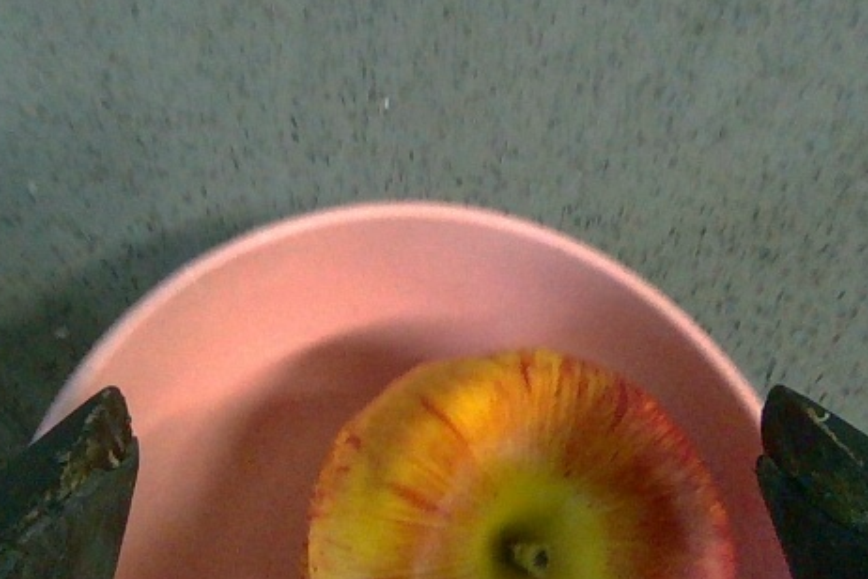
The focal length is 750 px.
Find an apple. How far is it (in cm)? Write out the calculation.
Position in the image: (521, 521)
Edges: (310, 515), (728, 515)
Apparent size = 728 − 310 = 418 px
Real size ≈ 6.5 cm
Depth = focal length × real size / apparent size = 750 × 6.5 / 418 = 11.7 cm
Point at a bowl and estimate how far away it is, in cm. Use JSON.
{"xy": [237, 363], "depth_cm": 14.8}
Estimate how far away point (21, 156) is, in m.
0.206
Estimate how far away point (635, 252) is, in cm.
21.6
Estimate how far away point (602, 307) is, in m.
0.146
